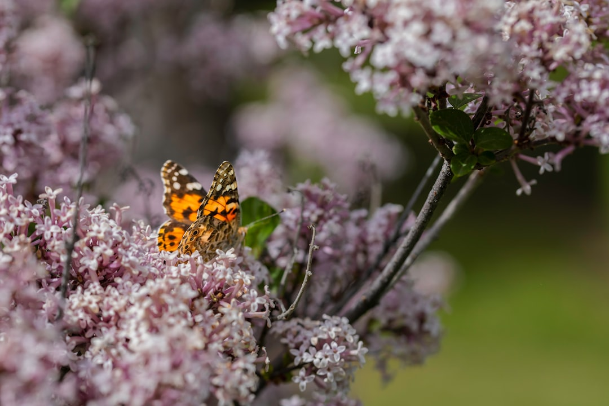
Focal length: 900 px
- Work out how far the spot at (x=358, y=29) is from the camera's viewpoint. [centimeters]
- ~25.9cm
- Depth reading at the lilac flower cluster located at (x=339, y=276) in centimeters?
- ~36.8cm
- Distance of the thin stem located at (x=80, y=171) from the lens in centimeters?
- ~27.8cm
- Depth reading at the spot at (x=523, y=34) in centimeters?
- ~26.4cm
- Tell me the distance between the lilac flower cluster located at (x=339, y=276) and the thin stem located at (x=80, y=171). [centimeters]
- ~12.8cm
